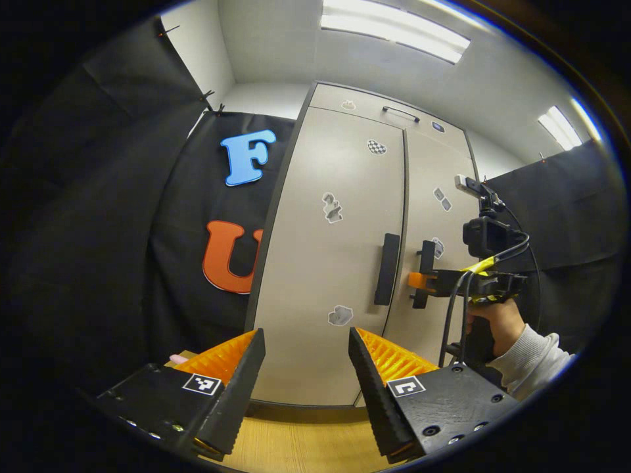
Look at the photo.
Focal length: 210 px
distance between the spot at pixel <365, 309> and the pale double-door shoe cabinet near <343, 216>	8 in.
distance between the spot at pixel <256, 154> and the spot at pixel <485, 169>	69 in.
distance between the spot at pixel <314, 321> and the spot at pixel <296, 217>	8 in.
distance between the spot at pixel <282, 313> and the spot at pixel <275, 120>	40 in.
